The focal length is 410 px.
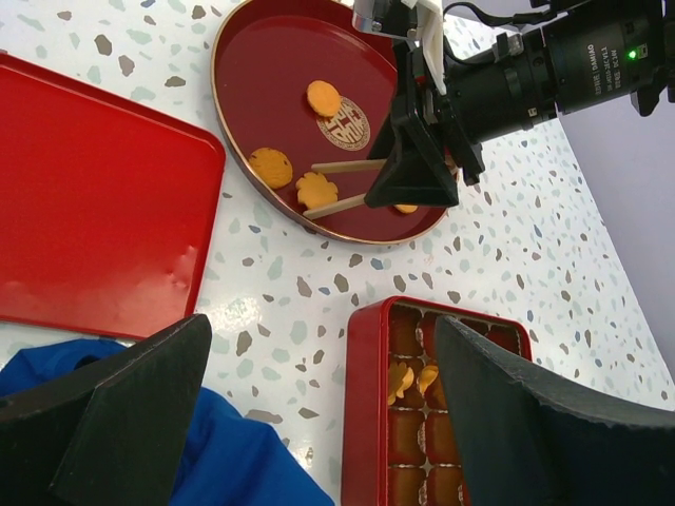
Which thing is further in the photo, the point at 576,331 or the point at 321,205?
the point at 576,331

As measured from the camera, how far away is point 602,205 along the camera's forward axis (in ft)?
2.447

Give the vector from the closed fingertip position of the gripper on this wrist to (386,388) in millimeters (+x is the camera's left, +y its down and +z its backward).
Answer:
(-41, 78, -171)

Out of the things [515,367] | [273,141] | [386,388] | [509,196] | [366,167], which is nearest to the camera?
[515,367]

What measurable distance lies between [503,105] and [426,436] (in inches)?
10.23

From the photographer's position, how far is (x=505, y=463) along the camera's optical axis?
8.6 cm

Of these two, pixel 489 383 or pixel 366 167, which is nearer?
pixel 489 383

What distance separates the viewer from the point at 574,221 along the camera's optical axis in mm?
658

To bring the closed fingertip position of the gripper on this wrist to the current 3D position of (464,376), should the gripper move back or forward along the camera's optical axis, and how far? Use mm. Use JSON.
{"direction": "back", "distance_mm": 36}

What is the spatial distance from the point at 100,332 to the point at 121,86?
8.10 inches

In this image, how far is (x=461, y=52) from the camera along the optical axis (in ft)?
2.098

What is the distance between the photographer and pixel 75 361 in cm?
23.5

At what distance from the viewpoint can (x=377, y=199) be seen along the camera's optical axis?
0.340 meters

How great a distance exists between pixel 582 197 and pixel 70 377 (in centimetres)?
78.0

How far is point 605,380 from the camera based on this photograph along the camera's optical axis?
0.570m

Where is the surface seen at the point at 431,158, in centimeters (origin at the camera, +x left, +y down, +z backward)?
(-5.8, -6.5, -27.3)

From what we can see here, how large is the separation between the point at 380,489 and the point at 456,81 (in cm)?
28.5

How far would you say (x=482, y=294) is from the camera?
1.616 ft

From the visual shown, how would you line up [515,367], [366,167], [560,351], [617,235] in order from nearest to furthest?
[515,367] < [366,167] < [560,351] < [617,235]

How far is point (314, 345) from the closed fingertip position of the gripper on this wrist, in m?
0.220

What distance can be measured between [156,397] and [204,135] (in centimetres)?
30.2

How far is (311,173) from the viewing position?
0.396 metres

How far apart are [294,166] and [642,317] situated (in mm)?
643

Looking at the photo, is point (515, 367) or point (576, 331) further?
point (576, 331)

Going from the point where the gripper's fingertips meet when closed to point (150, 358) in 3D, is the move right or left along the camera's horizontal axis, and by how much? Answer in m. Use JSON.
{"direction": "left", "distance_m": 0.039}

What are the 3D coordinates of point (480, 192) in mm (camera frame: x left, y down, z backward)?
(-183, -86, -552)

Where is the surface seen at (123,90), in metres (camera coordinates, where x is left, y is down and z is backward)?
(0.185, -0.139, -0.341)
